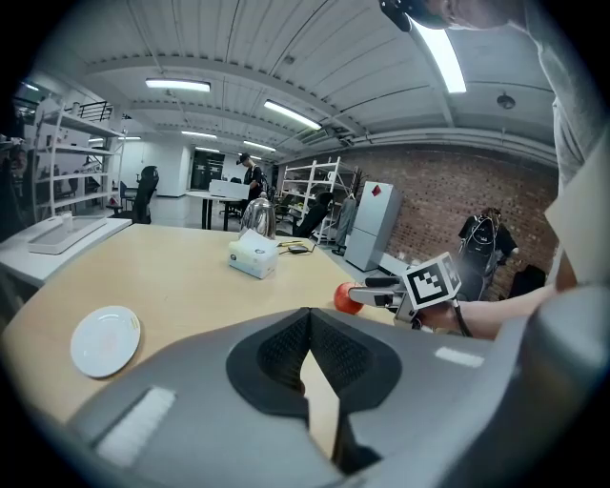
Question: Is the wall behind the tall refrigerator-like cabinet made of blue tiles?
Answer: No, it is reddish-brown brick.

Question: For point [214, 222] and point [389, 260], which is farther from the camera?
Answer: point [214, 222]

Question: What depth would a depth sensor at the camera report for the apple near [345, 298] in feet? Number only.
Answer: 1.0

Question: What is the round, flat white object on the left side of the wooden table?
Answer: A plate.

Question: Quick one: depth of point [347, 177] in feet? Number only.
Answer: 10.8

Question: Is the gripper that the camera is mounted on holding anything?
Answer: No, its black jaws are open with nothing held between them.

